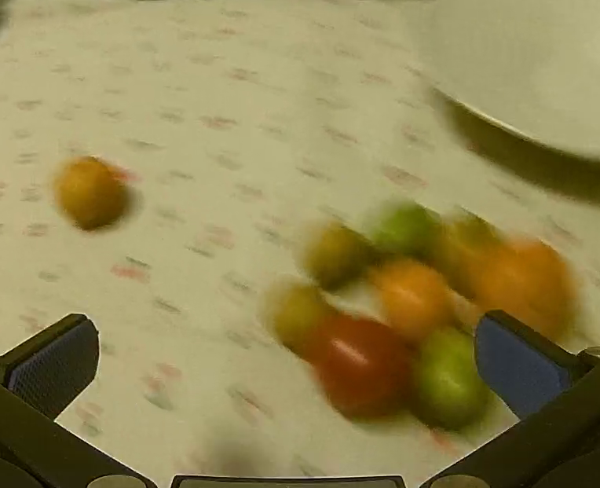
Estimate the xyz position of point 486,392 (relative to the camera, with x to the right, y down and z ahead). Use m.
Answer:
(0.066, 0.054, 0.199)

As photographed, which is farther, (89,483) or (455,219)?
(455,219)

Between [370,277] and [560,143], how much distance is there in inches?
3.96

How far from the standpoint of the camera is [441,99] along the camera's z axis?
0.32 m

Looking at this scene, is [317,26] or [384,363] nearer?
[384,363]

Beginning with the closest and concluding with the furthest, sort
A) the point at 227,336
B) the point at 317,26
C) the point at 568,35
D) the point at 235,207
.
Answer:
the point at 227,336 < the point at 235,207 < the point at 568,35 < the point at 317,26

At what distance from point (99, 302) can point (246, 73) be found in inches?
6.91

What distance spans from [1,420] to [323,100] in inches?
11.03

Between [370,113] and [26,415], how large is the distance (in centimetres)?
27.1

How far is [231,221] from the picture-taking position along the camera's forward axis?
0.28 m

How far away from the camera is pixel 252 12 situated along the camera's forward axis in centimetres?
40.1

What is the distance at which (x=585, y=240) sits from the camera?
24.4cm

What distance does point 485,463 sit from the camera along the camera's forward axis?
0.215ft

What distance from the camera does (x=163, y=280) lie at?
258 mm

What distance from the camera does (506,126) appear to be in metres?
0.24

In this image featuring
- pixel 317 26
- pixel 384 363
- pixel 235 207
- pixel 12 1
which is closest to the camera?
pixel 384 363

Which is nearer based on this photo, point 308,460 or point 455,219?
point 308,460

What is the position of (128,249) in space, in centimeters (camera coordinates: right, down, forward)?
(-8.1, 0.4, 27.2)

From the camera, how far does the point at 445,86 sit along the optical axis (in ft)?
0.87

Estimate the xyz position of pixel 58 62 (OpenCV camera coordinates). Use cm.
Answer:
(-17.9, -13.0, 39.2)

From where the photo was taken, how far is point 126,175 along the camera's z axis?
305mm

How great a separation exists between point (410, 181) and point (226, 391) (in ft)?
0.44

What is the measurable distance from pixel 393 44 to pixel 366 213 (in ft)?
0.47
